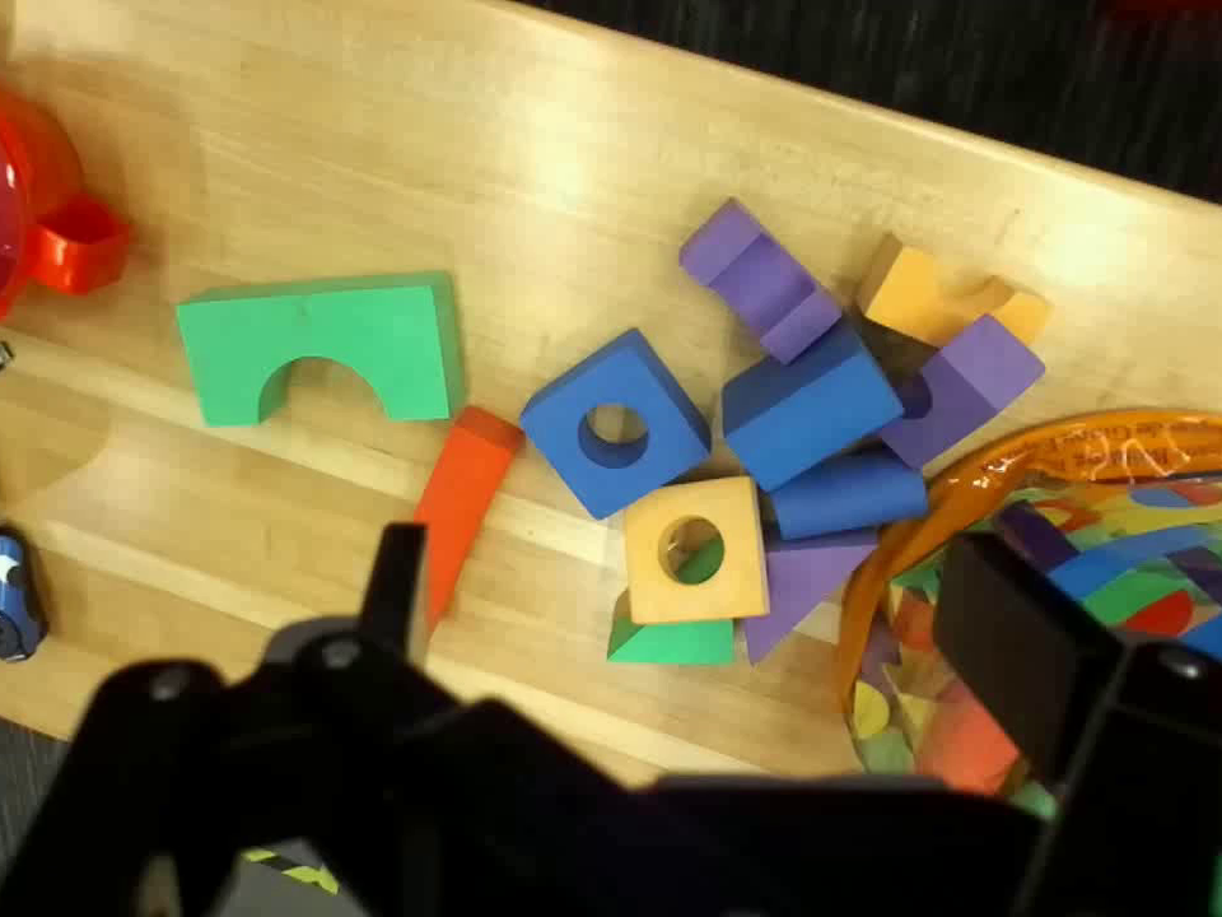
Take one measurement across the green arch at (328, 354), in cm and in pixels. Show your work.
Real size ≈ 15.6 cm
Edges: (188, 364), (458, 345)
Apparent size = √((458 − 188)² + (364 − 345)²) = 271 px
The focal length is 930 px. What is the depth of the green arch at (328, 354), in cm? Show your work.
Distance from the camera = focal length × real size / apparent size = 930 × 15.6 / 271 = 53.5 cm
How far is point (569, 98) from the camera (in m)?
0.47
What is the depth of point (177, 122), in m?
0.51
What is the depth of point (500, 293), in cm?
51.8
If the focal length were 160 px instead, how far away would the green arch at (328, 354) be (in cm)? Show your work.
Distance from the camera = focal length × real size / apparent size = 160 × 15.6 / 271 = 9.2 cm
